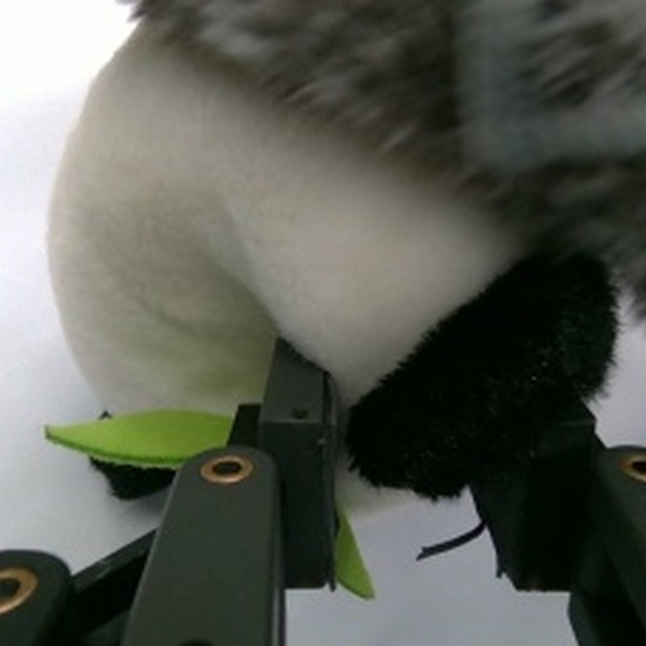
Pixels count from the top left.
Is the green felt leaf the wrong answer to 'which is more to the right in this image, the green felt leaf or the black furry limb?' yes
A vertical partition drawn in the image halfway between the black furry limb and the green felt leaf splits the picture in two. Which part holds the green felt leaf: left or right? left
